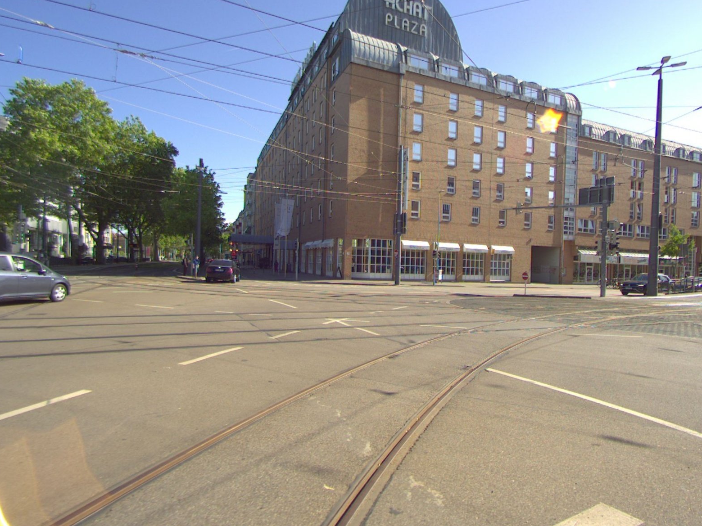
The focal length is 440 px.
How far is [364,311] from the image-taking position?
14.5 metres

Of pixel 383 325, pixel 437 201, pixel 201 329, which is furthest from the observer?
pixel 437 201

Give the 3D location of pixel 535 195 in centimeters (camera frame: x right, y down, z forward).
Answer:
(2139, -757, 5176)

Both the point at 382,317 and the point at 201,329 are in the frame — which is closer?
the point at 201,329

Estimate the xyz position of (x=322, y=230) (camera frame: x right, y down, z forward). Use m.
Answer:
(-3.08, -3.30, 47.14)

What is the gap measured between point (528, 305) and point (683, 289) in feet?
66.6

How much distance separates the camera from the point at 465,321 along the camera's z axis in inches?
497

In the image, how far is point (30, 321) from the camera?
392 inches

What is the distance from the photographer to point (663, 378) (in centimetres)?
639

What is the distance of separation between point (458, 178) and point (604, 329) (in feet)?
120

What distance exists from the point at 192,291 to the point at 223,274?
24.9ft

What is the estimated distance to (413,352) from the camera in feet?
26.0

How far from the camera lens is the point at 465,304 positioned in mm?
17992

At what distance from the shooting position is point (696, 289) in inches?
1242

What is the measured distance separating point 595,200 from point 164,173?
4935 centimetres

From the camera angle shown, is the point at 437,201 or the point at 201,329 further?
the point at 437,201

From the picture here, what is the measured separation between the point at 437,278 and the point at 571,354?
35.6 meters

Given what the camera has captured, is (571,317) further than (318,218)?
No

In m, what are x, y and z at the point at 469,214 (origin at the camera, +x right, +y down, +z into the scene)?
(12.61, -4.92, 47.36)

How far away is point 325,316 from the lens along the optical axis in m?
12.7

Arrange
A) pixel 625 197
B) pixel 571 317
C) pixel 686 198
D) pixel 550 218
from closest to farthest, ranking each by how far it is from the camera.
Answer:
1. pixel 571 317
2. pixel 550 218
3. pixel 625 197
4. pixel 686 198

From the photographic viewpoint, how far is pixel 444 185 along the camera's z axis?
45815mm

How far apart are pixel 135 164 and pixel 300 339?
55605 millimetres
